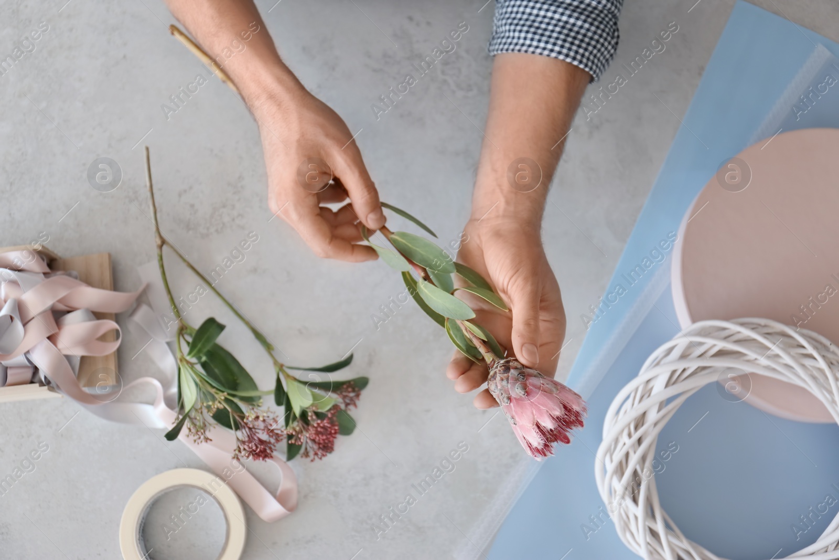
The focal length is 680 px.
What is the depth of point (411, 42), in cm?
80.9
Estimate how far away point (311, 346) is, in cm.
76.0
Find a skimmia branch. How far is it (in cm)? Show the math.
Position in the image: (238, 389)
Edge pixels: (145, 155), (326, 454)
Apparent size = sqrt((326 - 145)^2 + (454 - 155)^2) = 350 px
Actual size: about 35.0 cm
Depth = focal length * actual size / apparent size = 680 * 35.0 / 350 = 68.0 cm
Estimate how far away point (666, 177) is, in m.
0.78
